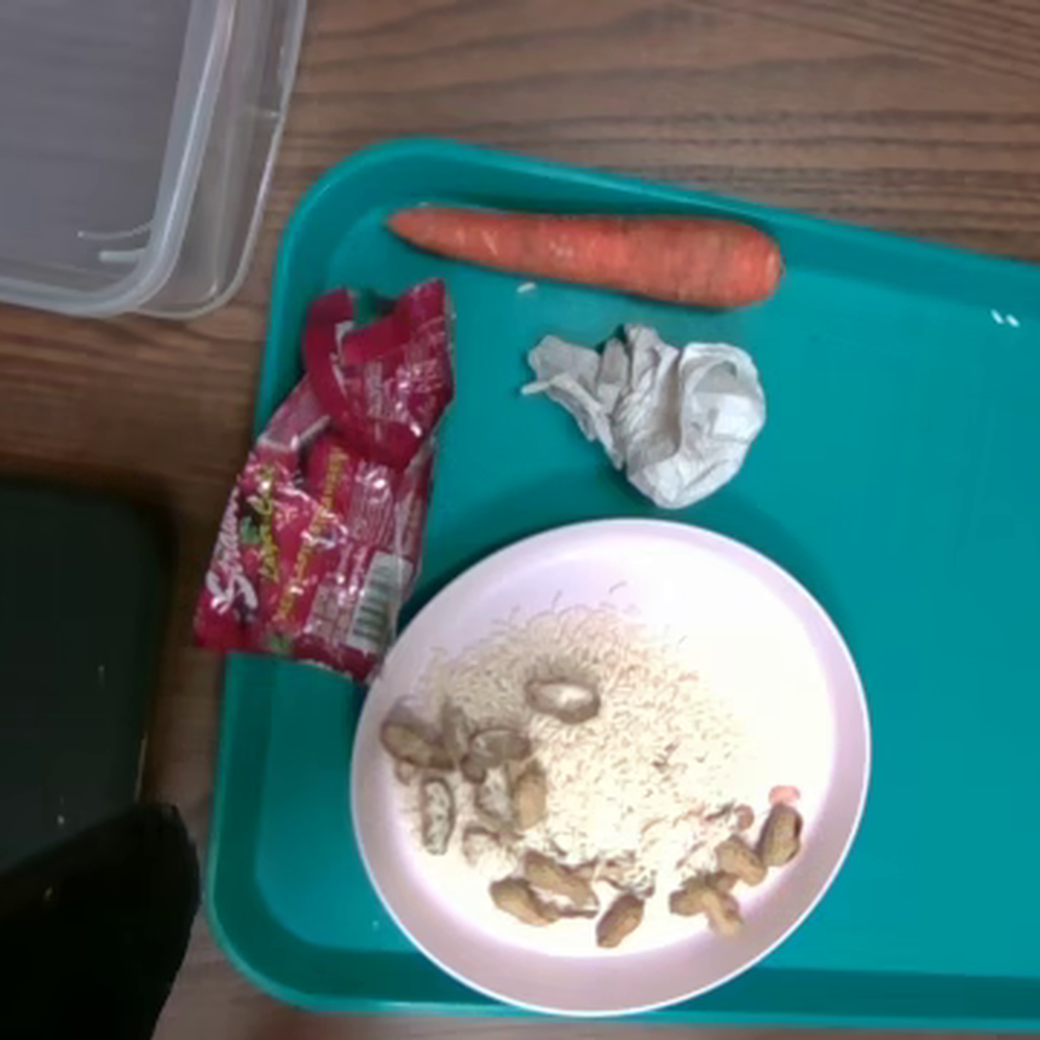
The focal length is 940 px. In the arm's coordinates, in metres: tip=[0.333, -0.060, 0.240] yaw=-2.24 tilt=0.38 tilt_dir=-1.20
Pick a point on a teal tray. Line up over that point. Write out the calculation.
Teal tray: pixel (920, 492)
Spot straight below the gripper: (503, 530)
Gap right in the image ~ 0.159 m
Gap up in the image ~ 0.012 m
Image right, in the arm's axes = (cos(yaw), sin(yaw)) = (cos(-2.24), sin(-2.24)) = (-0.620, -0.784)
Image up, in the arm's axes = (-sin(yaw), cos(yaw)) = (0.784, -0.620)
Move = gap right * image right + gap up * image up = 0.159 * (-0.620, -0.784) + 0.012 * (0.784, -0.620) = (-0.089, -0.132) m
Target = tip + move = (0.333, -0.060) + (-0.089, -0.132) = (0.244, -0.192) m
Distance to move = sqrt((-0.089)**2 + (-0.132)**2) = 0.159 m
Lined up to begin with (within 0.02 m)? 0.159 >= 0.02, so no
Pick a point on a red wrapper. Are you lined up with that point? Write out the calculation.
Red wrapper: pixel (316, 559)
Spot straight below the gripper: (503, 530)
Gap right in the image ~ -0.060 m
Gap up in the image ~ -0.006 m
Image right, in the arm's axes = (cos(yaw), sin(yaw)) = (cos(-2.24), sin(-2.24)) = (-0.620, -0.784)
Image up, in the arm's axes = (-sin(yaw), cos(yaw)) = (0.784, -0.620)
Move = gap right * image right + gap up * image up = -0.060 * (-0.620, -0.784) + (-0.006) * (0.784, -0.620) = (0.032, 0.051) m
Target = tip + move = (0.333, -0.060) + (0.032, 0.051) = (0.365, -0.009) m
Distance to move = sqrt(0.032**2 + 0.051**2) = 0.060 m
Lined up (within 0.02 m)? 0.060 >= 0.02, so no
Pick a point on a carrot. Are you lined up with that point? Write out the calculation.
Carrot: pixel (694, 261)
Spot straight below the gripper: (503, 530)
Gap right in the image ~ 0.061 m
Gap up in the image ~ 0.090 m
Image right, in the arm's axes = (cos(yaw), sin(yaw)) = (cos(-2.24), sin(-2.24)) = (-0.620, -0.784)
Image up, in the arm's axes = (-sin(yaw), cos(yaw)) = (0.784, -0.620)
Move = gap right * image right + gap up * image up = 0.061 * (-0.620, -0.784) + 0.090 * (0.784, -0.620) = (0.033, -0.104) m
Target = tip + move = (0.333, -0.060) + (0.033, -0.104) = (0.366, -0.164) m
Distance to move = sqrt(0.033**2 + (-0.104)**2) = 0.109 m
Lined up (within 0.02 m)? 0.109 >= 0.02, so no
